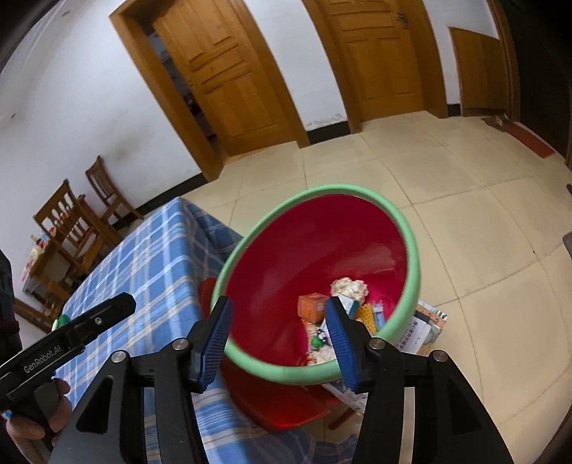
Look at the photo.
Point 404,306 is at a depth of 15.6 cm.
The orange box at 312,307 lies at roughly 39.6 cm from the camera.
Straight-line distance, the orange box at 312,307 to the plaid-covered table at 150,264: 29.5 cm.
